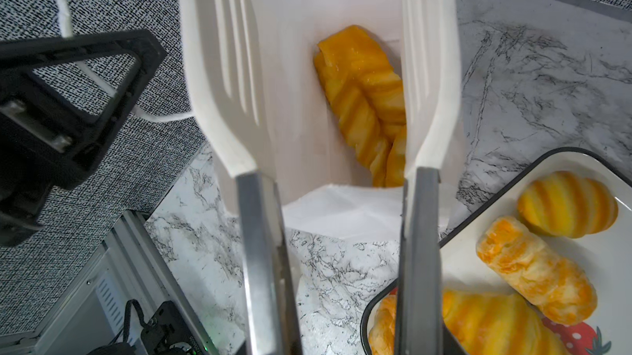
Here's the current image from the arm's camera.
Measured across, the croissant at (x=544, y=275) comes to 5.4 centimeters.
